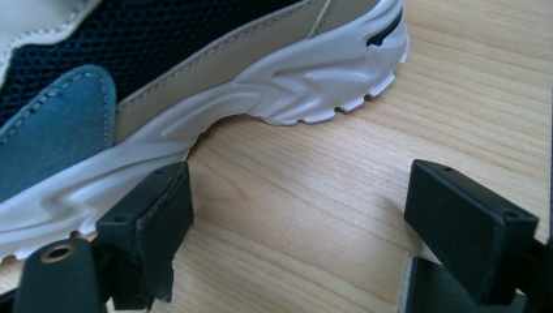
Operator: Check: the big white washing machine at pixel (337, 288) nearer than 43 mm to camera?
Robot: I don't see the big white washing machine anywhere in the frame.
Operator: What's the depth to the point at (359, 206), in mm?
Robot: That's 108 mm.
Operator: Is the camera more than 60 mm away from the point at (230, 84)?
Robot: yes
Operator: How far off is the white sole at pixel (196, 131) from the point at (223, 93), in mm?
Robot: They're about 18 mm apart.
